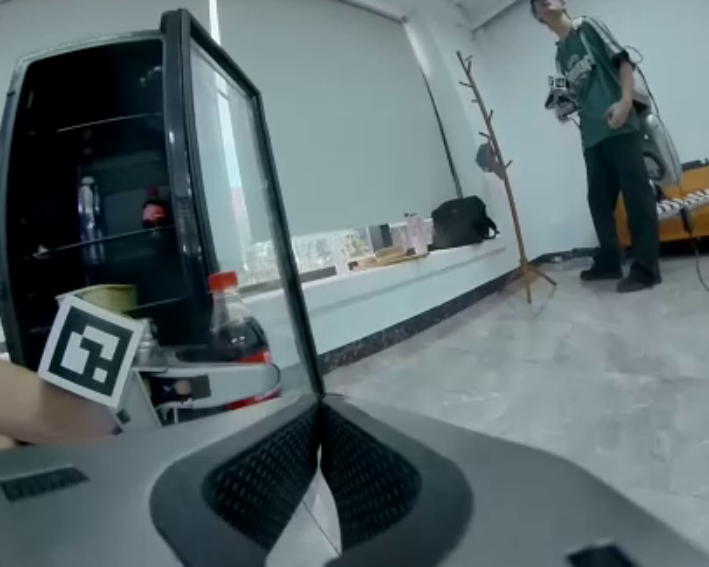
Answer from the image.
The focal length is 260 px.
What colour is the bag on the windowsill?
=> Black
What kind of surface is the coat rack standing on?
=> A grey tiled floor
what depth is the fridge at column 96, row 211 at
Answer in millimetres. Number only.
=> 480
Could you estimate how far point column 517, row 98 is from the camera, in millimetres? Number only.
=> 2188
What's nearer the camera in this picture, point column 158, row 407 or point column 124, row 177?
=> point column 158, row 407
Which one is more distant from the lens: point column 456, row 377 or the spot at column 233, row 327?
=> point column 456, row 377
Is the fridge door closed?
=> No, the fridge door is open.
